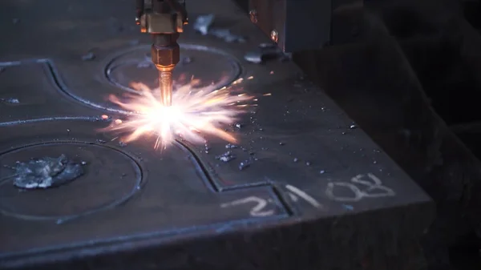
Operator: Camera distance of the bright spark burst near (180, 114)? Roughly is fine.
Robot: 116 cm, roughly.
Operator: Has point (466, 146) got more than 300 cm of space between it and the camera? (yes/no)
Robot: no
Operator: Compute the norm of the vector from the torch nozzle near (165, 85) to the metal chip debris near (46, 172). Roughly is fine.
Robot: Best guess: 19 cm.
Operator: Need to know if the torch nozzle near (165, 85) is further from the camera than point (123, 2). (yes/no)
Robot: no
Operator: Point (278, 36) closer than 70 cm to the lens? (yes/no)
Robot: no
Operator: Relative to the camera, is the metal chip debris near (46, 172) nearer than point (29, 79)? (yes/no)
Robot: yes
